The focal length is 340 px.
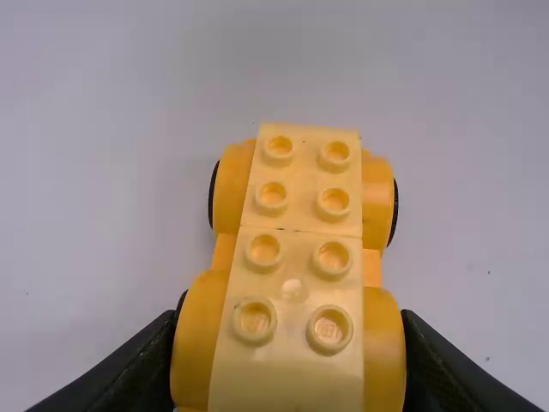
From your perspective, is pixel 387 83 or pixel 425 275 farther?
pixel 387 83

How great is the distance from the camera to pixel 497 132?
16.3 cm

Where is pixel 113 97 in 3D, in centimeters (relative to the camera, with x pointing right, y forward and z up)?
(-8.1, 16.1, 5.4)

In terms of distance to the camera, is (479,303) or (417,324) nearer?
(417,324)

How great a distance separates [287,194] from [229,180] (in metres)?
0.023

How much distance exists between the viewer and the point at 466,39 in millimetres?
203

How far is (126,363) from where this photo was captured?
0.209 feet

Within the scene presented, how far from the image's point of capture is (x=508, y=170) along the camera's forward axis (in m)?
0.151

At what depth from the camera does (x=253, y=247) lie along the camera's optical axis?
8.1 cm

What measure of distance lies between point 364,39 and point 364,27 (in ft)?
0.038

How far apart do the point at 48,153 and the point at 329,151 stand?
121 mm

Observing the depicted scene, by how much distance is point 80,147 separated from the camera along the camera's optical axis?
0.144 metres

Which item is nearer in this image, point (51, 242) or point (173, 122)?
point (51, 242)

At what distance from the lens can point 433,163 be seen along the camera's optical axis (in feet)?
0.493

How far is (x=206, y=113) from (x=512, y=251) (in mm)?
143

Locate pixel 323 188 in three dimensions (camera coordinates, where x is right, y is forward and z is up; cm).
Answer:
(1.1, 8.8, 0.5)

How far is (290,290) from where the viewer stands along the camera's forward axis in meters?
0.076
